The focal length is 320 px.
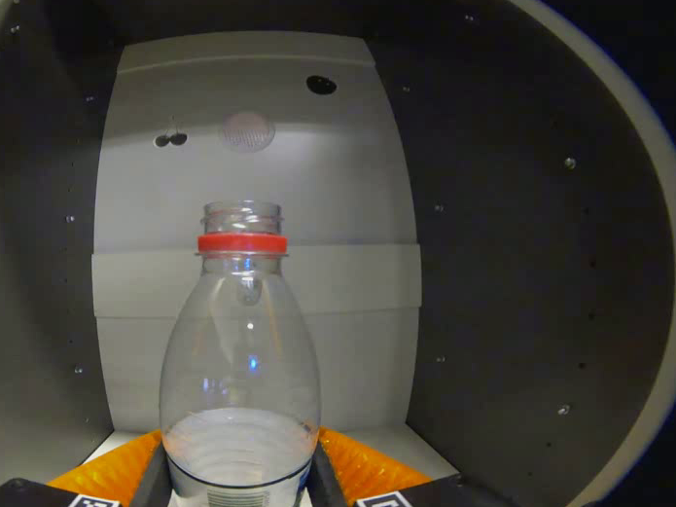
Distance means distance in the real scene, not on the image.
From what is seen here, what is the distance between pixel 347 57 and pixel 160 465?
0.52 metres

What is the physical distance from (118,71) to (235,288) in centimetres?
43.4

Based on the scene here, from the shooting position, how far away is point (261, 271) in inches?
3.77

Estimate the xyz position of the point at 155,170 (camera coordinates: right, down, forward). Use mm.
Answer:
(-185, -106, 276)

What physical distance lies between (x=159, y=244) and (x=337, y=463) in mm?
269

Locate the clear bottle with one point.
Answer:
(239, 383)

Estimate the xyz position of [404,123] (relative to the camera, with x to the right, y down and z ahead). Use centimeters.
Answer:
(9.3, -17.9, 35.0)

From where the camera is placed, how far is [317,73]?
1.166 feet

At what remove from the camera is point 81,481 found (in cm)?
4.8

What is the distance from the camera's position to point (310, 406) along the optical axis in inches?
3.81

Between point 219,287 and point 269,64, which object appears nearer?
point 219,287

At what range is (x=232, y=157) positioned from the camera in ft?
1.00

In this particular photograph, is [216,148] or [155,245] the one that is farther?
[216,148]

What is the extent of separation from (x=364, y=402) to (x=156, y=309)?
0.833ft

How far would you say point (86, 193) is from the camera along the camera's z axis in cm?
23.6

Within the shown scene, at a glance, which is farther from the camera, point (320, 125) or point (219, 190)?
point (320, 125)

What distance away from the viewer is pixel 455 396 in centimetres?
25.1

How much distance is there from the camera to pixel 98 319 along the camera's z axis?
0.789ft
